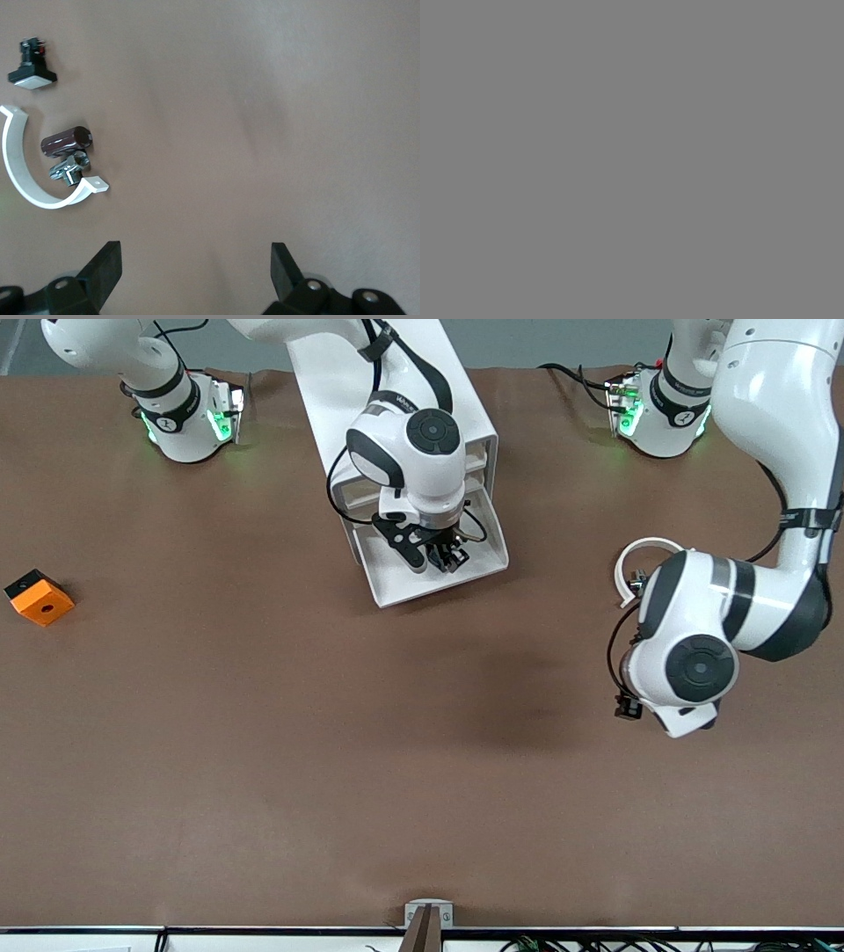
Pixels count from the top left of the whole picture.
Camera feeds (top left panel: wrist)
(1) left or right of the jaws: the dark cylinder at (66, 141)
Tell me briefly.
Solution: Should be left.
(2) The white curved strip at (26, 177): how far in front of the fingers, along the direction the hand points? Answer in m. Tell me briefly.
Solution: Something like 0.215 m.
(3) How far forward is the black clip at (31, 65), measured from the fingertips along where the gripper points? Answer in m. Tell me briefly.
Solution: The black clip at (31, 65) is 0.178 m ahead.
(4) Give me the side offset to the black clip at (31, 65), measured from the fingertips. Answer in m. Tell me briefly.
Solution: 0.225 m to the left, roughly.
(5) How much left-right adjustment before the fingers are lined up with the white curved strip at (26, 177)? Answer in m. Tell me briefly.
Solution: For the white curved strip at (26, 177): 0.268 m to the left.
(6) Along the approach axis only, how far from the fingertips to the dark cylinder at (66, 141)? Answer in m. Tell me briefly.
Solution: 0.164 m or so.
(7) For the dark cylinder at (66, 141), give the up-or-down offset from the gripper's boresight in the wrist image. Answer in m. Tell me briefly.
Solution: The dark cylinder at (66, 141) is 0.072 m up.
